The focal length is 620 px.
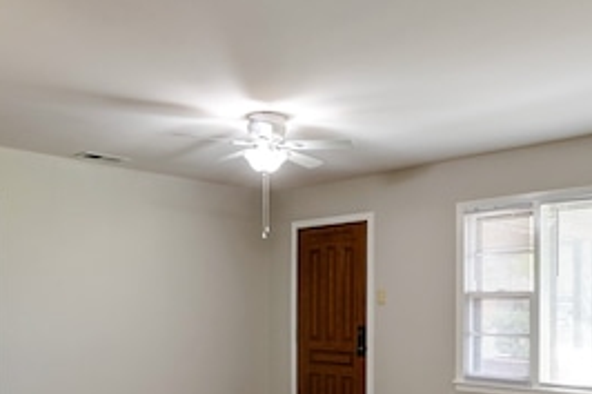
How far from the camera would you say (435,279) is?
5.28 meters

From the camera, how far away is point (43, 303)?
5256 millimetres

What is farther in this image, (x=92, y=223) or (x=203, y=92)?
(x=92, y=223)

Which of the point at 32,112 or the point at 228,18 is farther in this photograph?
the point at 32,112

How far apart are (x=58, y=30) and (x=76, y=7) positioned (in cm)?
26

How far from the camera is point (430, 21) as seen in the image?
9.11 feet

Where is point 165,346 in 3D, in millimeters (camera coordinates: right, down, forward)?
(-1217, 1435, 5885)

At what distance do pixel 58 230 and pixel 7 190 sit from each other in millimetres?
482

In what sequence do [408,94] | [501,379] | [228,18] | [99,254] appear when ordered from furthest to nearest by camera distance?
[99,254], [501,379], [408,94], [228,18]

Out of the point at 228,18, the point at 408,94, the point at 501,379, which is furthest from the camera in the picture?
the point at 501,379

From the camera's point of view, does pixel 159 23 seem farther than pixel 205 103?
No

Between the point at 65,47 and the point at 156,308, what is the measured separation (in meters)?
3.20

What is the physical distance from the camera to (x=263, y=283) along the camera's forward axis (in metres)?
6.80

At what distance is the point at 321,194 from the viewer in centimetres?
637

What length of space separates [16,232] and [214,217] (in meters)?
1.89

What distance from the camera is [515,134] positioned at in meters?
4.49

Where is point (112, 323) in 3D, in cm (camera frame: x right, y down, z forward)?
(-161, 115, 560)

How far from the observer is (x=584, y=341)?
14.2 feet

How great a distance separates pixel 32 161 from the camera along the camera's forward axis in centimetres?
538

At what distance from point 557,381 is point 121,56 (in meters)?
3.66

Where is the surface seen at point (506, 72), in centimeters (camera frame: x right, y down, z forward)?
(110, -62, 330)

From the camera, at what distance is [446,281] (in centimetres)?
519

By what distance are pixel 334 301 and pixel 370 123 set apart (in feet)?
7.85
